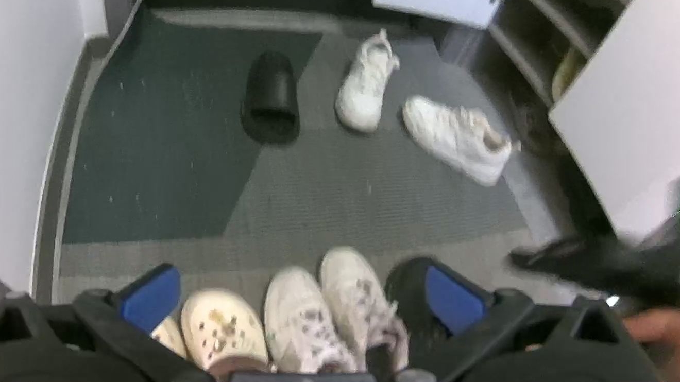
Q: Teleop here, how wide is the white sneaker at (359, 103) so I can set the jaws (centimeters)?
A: 9.4 centimeters
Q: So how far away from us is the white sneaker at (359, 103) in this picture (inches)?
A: 32.8 inches
